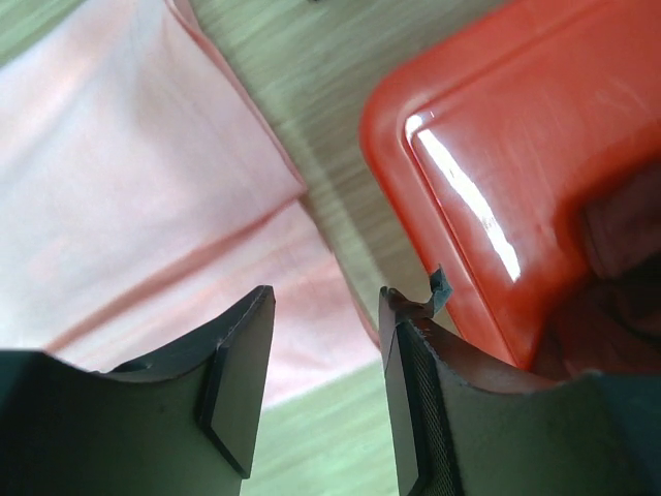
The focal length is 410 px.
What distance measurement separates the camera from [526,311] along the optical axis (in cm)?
22.4

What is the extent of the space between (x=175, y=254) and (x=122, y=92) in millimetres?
82

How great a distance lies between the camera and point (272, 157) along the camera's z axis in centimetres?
20.1

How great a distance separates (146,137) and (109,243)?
0.059 metres

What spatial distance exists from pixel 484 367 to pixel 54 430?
0.069 metres

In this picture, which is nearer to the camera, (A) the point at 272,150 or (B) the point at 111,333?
(A) the point at 272,150

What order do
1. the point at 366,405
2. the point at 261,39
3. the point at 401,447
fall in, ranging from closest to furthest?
the point at 401,447
the point at 261,39
the point at 366,405

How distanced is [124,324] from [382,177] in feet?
0.576

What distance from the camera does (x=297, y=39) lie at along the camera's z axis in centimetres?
18.6

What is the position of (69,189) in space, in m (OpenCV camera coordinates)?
(-0.132, -0.029, 0.202)

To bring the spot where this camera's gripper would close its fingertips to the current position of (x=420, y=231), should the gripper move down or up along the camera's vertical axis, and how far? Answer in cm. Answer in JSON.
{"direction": "up", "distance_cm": 2.3}

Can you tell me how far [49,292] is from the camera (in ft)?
0.712

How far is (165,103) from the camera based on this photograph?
192mm

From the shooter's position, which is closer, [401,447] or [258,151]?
[401,447]

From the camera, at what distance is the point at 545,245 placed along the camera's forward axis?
0.213 metres

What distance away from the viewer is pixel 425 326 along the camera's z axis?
0.105 metres

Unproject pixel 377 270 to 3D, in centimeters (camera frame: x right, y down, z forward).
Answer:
(2.4, 1.2, 21.8)

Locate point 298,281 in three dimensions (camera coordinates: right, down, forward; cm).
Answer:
(-1.8, 1.8, 21.9)

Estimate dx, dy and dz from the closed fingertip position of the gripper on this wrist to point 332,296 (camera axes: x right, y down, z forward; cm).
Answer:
(0.3, 0.8, 7.2)

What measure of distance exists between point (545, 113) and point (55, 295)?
270 millimetres

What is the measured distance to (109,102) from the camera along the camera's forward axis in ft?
0.628

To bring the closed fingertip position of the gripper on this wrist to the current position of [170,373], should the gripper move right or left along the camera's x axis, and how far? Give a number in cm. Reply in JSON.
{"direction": "left", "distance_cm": 2.5}

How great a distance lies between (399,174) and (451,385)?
0.076 metres

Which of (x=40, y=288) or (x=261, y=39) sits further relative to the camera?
(x=40, y=288)

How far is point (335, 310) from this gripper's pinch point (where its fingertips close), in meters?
0.077

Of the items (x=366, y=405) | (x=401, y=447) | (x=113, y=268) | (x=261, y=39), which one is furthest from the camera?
(x=366, y=405)

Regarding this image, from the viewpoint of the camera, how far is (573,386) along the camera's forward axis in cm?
3.7
